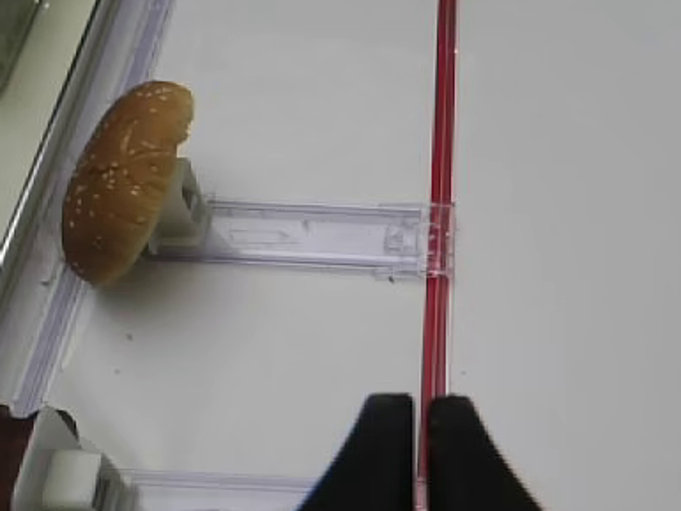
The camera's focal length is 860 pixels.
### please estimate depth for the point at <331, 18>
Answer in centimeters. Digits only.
49.0

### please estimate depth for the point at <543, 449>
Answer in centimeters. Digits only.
34.5

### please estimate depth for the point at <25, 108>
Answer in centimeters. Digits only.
45.9

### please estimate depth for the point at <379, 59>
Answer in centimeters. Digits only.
47.0

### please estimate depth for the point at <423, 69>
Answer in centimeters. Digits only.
46.4

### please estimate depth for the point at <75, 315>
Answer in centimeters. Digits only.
39.3

